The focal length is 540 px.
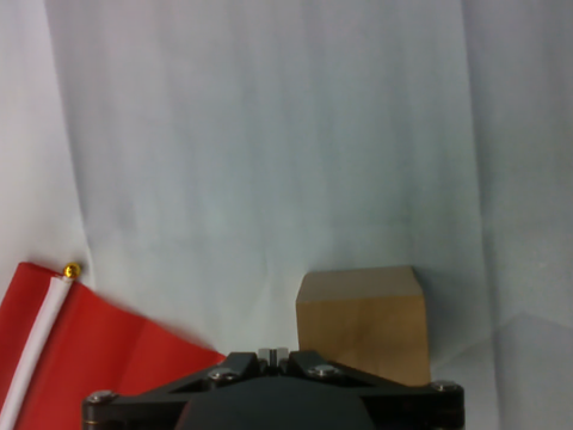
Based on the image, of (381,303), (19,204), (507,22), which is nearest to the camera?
(381,303)

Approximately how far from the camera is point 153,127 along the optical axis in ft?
0.975

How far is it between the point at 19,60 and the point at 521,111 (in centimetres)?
27.2

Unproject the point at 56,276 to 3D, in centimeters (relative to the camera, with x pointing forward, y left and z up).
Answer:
(30.8, 13.1, -3.5)

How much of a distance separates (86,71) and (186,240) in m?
0.108

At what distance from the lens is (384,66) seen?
28.4 centimetres

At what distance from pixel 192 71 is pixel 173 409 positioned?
8.48 inches

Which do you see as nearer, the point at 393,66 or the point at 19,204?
the point at 393,66

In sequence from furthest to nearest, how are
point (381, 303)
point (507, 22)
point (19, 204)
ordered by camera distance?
1. point (19, 204)
2. point (507, 22)
3. point (381, 303)

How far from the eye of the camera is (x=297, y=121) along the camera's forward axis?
291 millimetres

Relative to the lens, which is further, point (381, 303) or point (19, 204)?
point (19, 204)

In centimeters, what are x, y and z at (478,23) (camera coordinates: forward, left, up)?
(27.8, -9.8, 9.8)

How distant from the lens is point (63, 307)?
313 millimetres

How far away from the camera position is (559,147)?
0.282 metres

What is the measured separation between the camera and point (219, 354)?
0.310 m

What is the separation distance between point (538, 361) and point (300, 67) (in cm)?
20.5

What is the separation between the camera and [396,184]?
291 mm

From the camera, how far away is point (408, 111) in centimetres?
28.6

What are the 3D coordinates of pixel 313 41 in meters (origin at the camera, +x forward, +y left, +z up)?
(0.285, -0.014, 0.092)

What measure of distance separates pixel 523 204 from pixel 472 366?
0.092 metres

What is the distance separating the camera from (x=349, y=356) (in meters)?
0.246

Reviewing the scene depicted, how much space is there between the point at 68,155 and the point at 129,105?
0.148 feet
